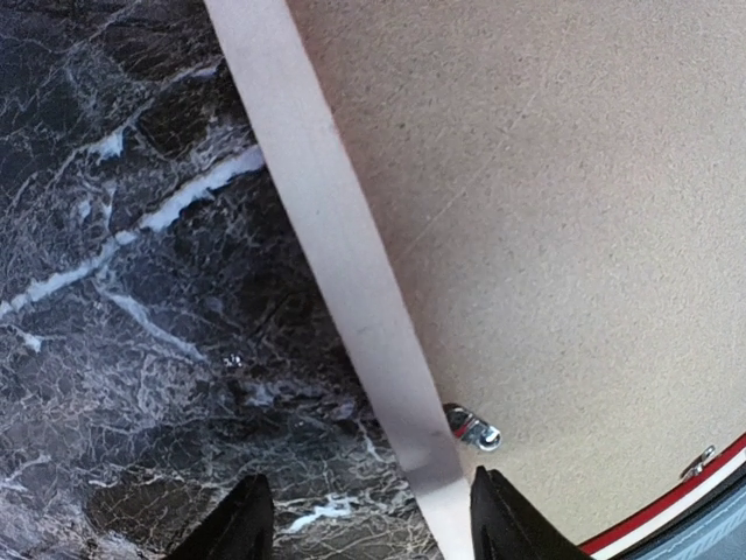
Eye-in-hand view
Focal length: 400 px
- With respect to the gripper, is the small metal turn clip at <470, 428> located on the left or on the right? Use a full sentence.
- To reach the small metal turn clip at <470, 428>, the hand has to go right.
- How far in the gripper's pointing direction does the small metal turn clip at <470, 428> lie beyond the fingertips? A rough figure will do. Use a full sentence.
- The approach-axis offset between the TCP and the small metal turn clip at <470, 428> is 15 mm.
